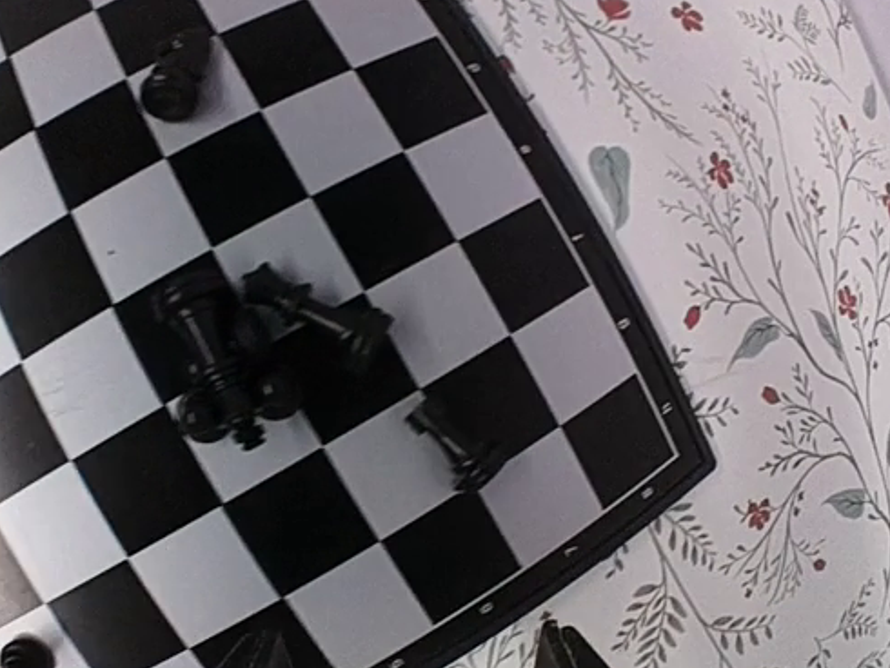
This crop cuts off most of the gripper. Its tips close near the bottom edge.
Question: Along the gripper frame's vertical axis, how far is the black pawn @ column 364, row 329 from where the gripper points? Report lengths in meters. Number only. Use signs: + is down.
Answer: -0.024

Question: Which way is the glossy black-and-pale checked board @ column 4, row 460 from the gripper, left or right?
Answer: left

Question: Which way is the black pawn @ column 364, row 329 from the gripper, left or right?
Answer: left

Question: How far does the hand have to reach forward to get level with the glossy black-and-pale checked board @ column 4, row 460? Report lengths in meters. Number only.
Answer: 0.060

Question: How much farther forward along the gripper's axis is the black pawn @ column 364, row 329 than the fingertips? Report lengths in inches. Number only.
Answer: 3.2

